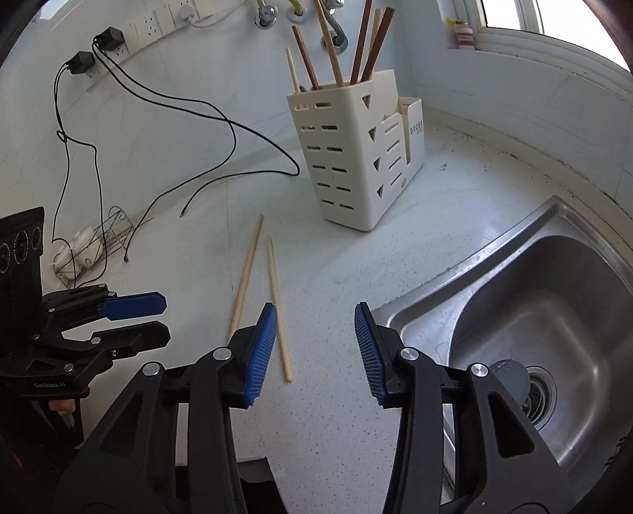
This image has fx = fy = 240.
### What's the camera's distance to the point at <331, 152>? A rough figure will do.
The depth is 9 in.

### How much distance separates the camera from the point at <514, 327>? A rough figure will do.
Depth: 11 in.

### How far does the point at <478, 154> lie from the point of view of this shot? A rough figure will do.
It's 15 in away.

